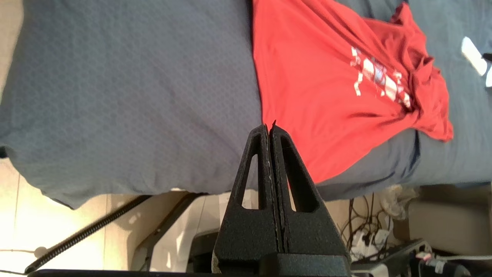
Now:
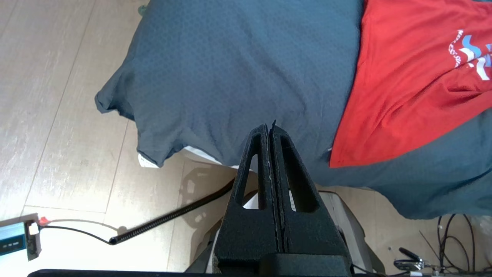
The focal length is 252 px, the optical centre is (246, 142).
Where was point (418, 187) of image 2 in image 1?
[338, 184]
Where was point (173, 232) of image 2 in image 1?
[105, 239]
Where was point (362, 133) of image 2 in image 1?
hidden
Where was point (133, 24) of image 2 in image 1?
out of view
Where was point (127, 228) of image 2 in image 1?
[47, 248]
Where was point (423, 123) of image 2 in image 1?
[346, 151]
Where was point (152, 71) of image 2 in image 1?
[43, 148]
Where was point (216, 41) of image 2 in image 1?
[128, 104]
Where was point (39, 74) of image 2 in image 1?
out of view
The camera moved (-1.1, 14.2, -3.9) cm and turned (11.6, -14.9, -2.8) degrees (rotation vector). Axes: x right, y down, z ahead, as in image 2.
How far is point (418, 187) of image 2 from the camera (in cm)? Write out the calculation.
In image 1: (338, 184)
Lens distortion: small
Without the rotation = (338, 184) rotated by (-11.6, 14.9, 2.8) degrees = (428, 258)
Shift in y = 258 - 187 = 71 px
Pixels from centre = 258 - 142 = 116 px
Depth = (focal length * move down - pixels from centre * move ahead) / shift = (252 * 14.2 - 116 * (-3.9)) / 71 = (3578.4 - (-452.4)) / 71 = 4030.8 / 71 = 56.8 cm
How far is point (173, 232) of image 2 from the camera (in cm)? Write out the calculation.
In image 1: (105, 239)
Lens distortion: small
Without the rotation = (105, 239) rotated by (-11.6, 14.9, 2.8) degrees = (167, 283)
Shift in y = 283 - 232 = 51 px
Pixels from centre = 283 - 142 = 141 px
Depth = (focal length * move down - pixels from centre * move ahead) / shift = (252 * 14.2 - 141 * (-3.9)) / 51 = (3578.4 - (-549.9)) / 51 = 4128.3 / 51 = 80.9 cm
